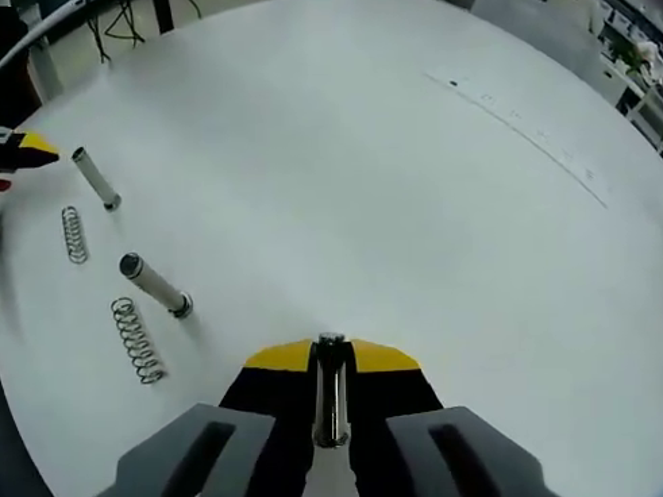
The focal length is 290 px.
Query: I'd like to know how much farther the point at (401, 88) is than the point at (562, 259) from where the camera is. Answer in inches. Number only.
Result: 4
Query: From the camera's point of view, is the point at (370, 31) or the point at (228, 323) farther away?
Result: point at (370, 31)
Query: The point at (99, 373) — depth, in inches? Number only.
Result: 5
